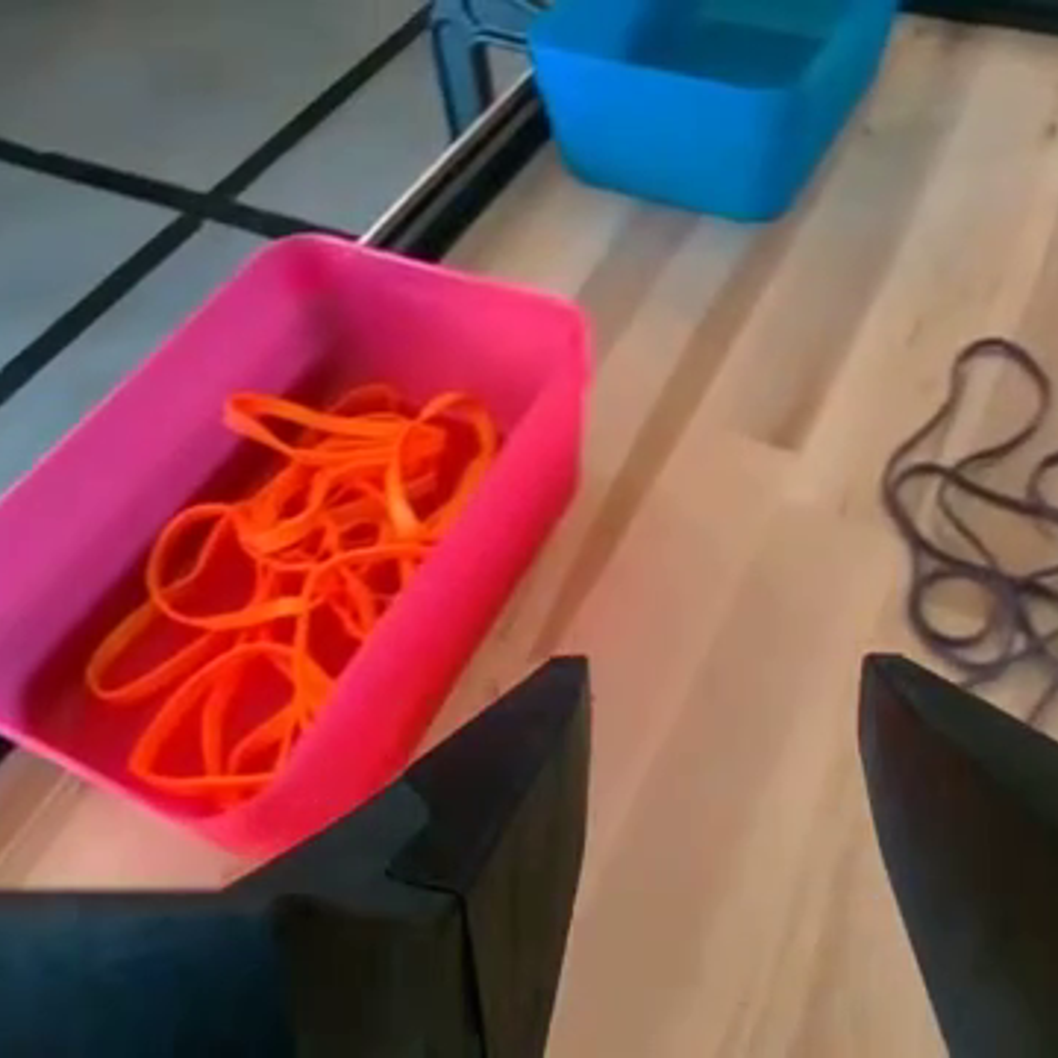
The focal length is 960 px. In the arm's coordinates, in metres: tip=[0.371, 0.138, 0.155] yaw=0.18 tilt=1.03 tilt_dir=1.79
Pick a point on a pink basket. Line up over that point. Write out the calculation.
Pink basket: at (333, 318)
Spot straight below the gripper: (745, 1021)
Offset right in the image: about -0.135 m
Offset up in the image: about 0.228 m
Image right, in the arm's axes = (cos(yaw), sin(yaw)) = (cos(0.18), sin(0.18)) = (0.984, 0.179)
Image up, in the arm's axes = (-sin(yaw), cos(yaw)) = (-0.179, 0.984)
Move = offset right * image right + offset up * image up = -0.135 * (0.984, 0.179) + 0.228 * (-0.179, 0.984) = (-0.174, 0.200) m
Target = tip + move = (0.371, 0.138) + (-0.174, 0.200) = (0.197, 0.338) m
Length of the move = sqrt((-0.174)^2 + 0.200^2) = 0.265 m
Lined up already (within 0.02 m)? 0.265 >= 0.02, so no
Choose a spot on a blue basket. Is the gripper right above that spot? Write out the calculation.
Blue basket: at (697, 89)
Spot straight below the gripper: (745, 1021)
Offset right in the image: about 0.003 m
Offset up in the image: about 0.319 m
Image right, in the arm's axes = (cos(yaw), sin(yaw)) = (cos(0.18), sin(0.18)) = (0.984, 0.179)
Image up, in the arm's axes = (-sin(yaw), cos(yaw)) = (-0.179, 0.984)
Move = offset right * image right + offset up * image up = 0.003 * (0.984, 0.179) + 0.319 * (-0.179, 0.984) = (-0.054, 0.314) m
Target = tip + move = (0.371, 0.138) + (-0.054, 0.314) = (0.317, 0.452) m
Length of the move = sqrt((-0.054)^2 + 0.314^2) = 0.319 m
Lined up (within 0.02 m)? 0.319 >= 0.02, so no
